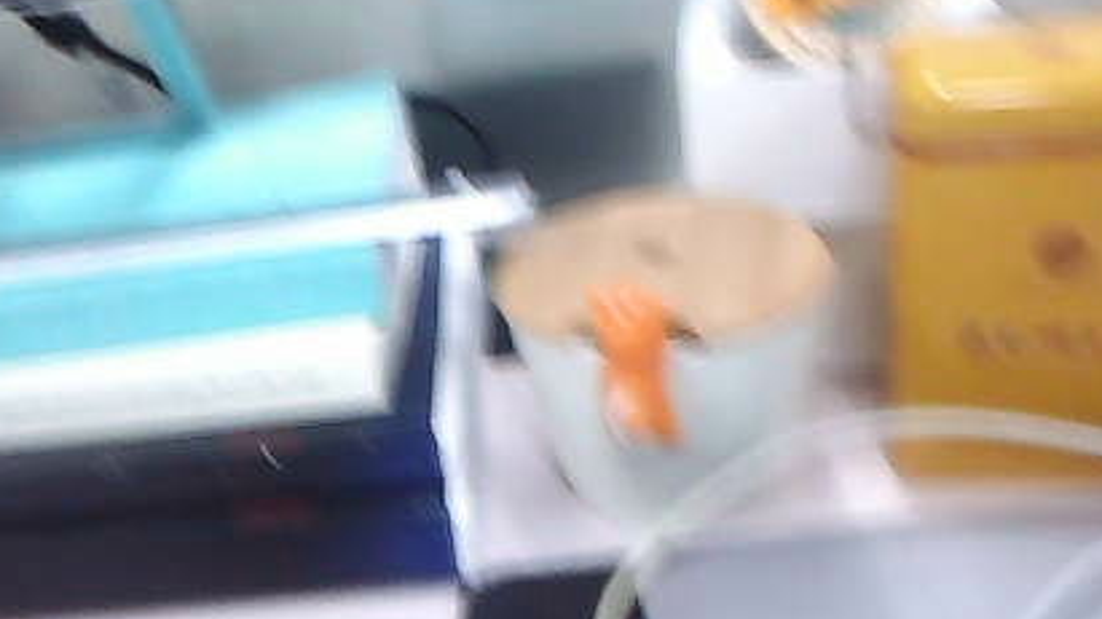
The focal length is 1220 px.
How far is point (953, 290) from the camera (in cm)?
36.5
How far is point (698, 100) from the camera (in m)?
0.424
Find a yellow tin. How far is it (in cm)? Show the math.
Position in the image: (1057, 140)
Edges: (1057, 20), (1057, 414)
Size in the image = 414 - 20 = 394 px
Physical size ~ 11.9 cm
Distance = focal length * physical size / size in the image = 1220 * 11.9 / 394 = 36.8 cm
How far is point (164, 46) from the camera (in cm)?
49.3
